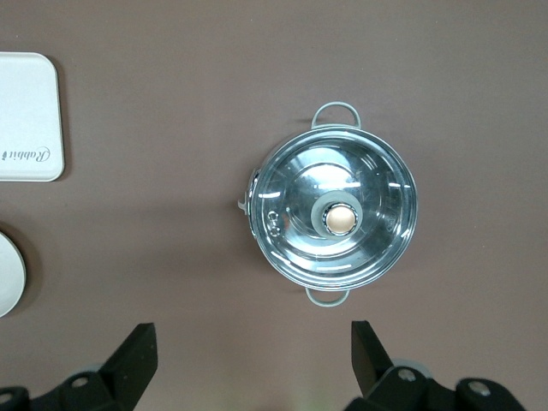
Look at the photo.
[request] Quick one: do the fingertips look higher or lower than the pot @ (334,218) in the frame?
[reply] lower
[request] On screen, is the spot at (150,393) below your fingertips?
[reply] yes
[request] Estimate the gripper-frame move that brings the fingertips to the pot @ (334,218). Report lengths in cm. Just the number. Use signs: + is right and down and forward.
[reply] (9.2, -1.0, 28.9)
